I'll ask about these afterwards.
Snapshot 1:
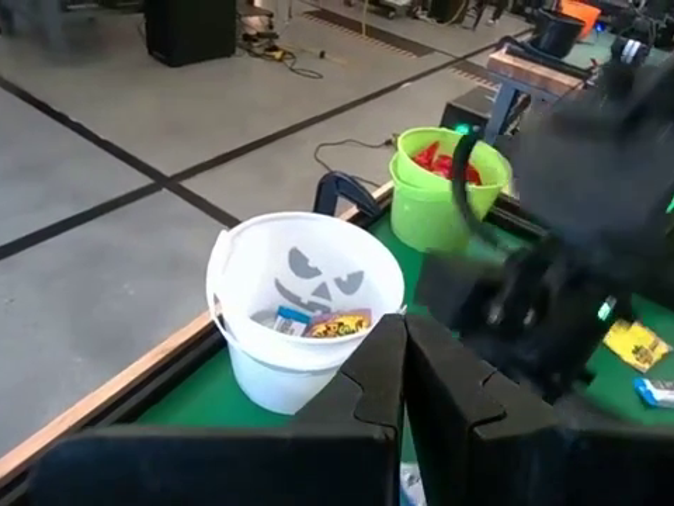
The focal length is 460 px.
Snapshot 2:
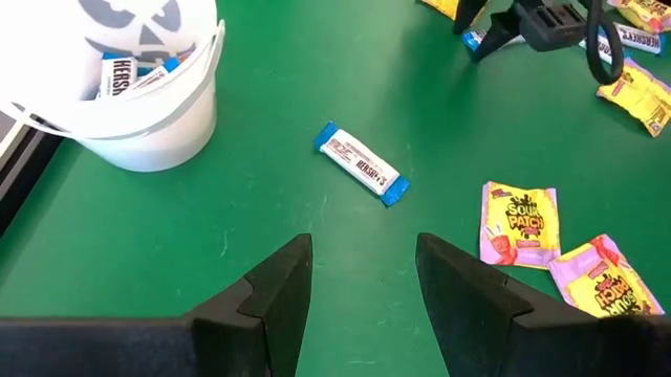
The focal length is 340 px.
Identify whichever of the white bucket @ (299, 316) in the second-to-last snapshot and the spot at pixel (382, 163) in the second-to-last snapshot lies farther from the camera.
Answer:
spot at pixel (382, 163) in the second-to-last snapshot
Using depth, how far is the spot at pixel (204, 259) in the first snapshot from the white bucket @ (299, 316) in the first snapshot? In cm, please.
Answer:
138
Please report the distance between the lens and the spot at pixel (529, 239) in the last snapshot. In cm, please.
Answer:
30
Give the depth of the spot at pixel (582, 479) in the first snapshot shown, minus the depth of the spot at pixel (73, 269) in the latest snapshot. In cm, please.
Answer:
-22
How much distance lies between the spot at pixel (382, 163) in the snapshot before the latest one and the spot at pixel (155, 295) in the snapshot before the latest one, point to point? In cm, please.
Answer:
145
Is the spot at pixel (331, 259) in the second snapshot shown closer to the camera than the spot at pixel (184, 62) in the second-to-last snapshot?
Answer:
Yes.
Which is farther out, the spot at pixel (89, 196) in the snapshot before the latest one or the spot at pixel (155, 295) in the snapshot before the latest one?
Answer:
spot at pixel (89, 196) in the snapshot before the latest one
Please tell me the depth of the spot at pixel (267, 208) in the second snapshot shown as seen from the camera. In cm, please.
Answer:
29
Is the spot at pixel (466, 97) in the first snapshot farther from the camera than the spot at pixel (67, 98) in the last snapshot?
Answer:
Yes.
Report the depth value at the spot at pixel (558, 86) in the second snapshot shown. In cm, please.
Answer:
39
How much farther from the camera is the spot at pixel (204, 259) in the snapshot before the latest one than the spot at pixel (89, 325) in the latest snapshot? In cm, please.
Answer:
171
